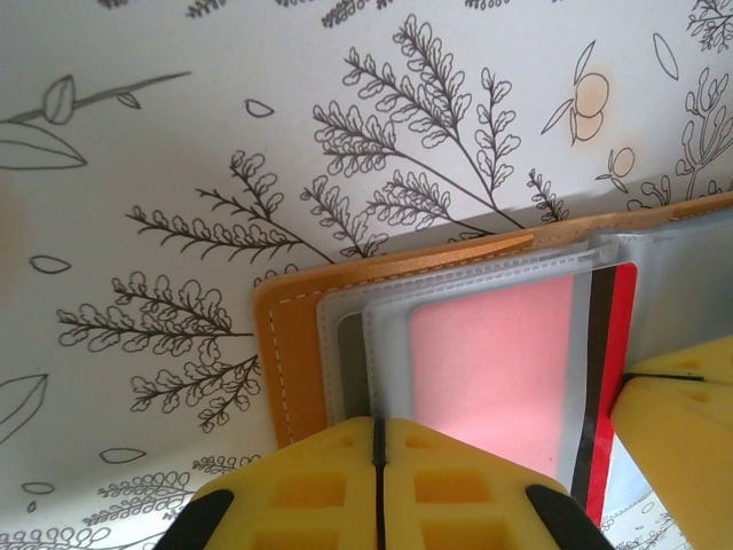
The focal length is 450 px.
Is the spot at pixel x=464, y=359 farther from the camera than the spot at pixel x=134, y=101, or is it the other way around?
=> The spot at pixel x=464, y=359 is deeper.
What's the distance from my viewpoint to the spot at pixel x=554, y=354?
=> Close to 10.4 cm.
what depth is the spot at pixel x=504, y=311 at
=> 9.4 cm or so.
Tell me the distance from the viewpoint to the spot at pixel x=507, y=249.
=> Roughly 9.1 cm.
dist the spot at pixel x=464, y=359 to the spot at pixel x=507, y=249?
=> They're about 2.5 cm apart.
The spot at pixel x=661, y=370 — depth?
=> Around 10.7 cm.
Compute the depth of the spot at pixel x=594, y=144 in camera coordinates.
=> Depth: 9.8 cm.
